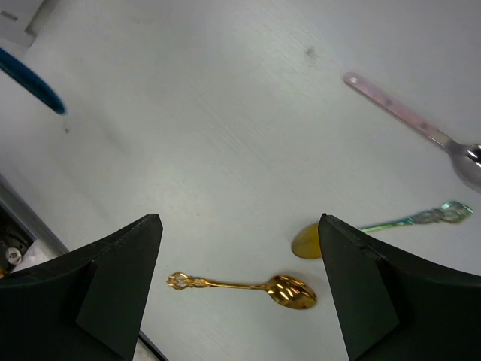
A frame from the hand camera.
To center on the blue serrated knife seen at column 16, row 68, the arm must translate left.
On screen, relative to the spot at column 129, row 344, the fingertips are higher.
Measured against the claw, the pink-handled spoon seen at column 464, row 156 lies right.
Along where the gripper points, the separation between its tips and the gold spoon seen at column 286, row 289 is 5.6 cm.
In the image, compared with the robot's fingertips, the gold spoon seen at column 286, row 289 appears lower.
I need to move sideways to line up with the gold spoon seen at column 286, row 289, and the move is 6.0 cm to the right.
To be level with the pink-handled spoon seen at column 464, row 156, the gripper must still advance 14.6 cm.
